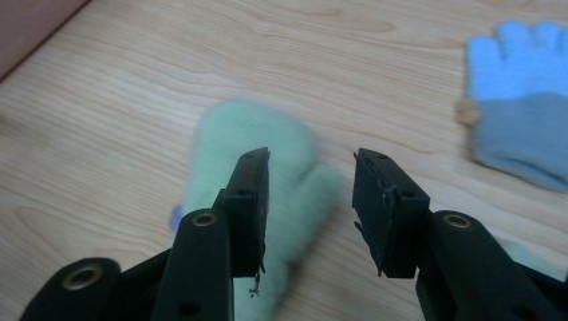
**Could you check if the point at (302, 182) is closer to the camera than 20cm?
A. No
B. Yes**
B.

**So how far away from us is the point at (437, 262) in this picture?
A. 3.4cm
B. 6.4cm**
B.

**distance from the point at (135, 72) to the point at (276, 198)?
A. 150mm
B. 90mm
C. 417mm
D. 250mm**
A.

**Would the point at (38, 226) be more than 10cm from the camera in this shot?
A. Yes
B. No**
A.

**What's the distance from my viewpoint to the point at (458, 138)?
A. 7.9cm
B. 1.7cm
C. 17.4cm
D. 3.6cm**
C.

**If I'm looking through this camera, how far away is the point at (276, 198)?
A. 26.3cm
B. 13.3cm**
B.

